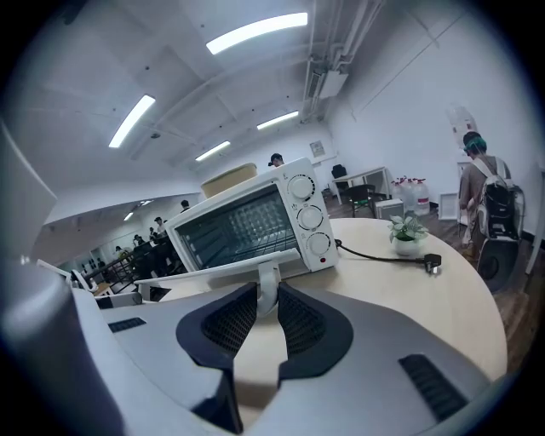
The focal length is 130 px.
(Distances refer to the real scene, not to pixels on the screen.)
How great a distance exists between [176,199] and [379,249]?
537.2cm

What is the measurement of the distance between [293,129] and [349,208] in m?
3.26

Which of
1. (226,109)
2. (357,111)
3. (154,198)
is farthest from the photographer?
(154,198)

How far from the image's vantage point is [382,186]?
2.39m

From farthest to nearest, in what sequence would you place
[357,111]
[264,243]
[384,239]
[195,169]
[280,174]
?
[195,169] > [357,111] > [264,243] > [384,239] > [280,174]

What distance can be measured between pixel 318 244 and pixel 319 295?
19.9 centimetres

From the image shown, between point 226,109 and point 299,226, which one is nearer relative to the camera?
point 299,226

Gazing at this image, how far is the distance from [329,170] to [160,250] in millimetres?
5251

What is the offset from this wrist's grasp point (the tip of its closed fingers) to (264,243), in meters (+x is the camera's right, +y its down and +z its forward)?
(-0.014, 0.049, 0.417)

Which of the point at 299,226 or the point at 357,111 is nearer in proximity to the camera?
the point at 299,226

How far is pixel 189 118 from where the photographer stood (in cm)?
231.4

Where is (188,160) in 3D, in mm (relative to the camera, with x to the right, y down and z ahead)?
(-2872, -2084, 3921)

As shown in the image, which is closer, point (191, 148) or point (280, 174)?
point (280, 174)

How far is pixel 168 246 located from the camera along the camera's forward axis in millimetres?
2210

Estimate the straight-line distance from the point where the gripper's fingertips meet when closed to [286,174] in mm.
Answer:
199

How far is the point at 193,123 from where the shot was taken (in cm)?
255.4

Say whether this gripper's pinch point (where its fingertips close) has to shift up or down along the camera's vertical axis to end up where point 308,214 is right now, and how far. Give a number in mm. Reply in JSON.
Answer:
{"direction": "up", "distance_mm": 63}

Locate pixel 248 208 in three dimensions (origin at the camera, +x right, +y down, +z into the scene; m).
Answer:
(-0.088, -0.045, 0.524)

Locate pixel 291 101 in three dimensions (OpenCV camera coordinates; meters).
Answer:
(0.635, -3.379, 2.932)

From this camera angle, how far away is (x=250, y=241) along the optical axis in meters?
0.57

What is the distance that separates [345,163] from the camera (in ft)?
12.20

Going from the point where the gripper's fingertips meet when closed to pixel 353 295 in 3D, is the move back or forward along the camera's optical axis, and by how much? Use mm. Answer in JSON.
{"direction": "forward", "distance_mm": 92}

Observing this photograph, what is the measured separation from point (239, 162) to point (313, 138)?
108.71 inches

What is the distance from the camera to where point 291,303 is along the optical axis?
82 millimetres

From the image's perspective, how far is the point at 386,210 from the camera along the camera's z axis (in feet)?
5.10

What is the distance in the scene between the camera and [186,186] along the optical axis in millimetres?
4114

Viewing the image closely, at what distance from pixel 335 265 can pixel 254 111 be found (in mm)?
4183
